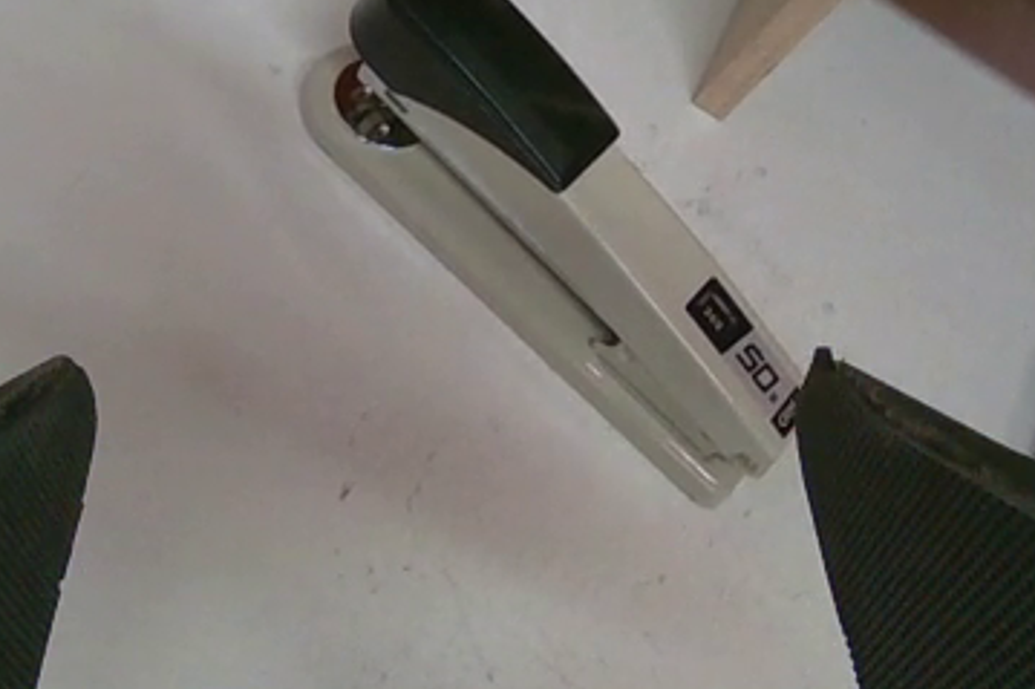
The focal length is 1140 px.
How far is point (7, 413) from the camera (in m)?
0.12
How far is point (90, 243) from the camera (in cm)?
26.3
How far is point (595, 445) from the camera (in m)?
0.28
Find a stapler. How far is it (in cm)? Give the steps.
Position in the image: (451, 110)
Edge pixels: (353, 12), (785, 444)
Size in pixels = sqrt((785 - 353)^2 + (444 - 12)^2) = 611 px
Real size ≈ 14.2 cm
Depth = focal length * real size / size in pixels = 1140 * 14.2 / 611 = 26.5 cm
